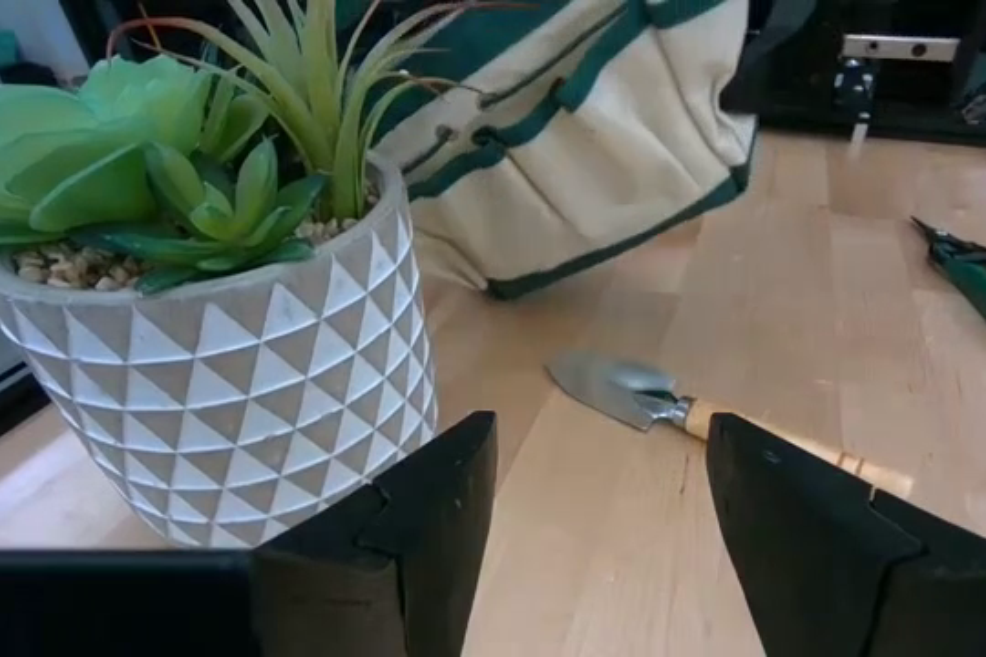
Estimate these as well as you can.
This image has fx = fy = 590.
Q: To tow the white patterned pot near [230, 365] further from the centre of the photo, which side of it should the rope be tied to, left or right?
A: left
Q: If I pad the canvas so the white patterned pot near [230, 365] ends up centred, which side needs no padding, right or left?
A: right
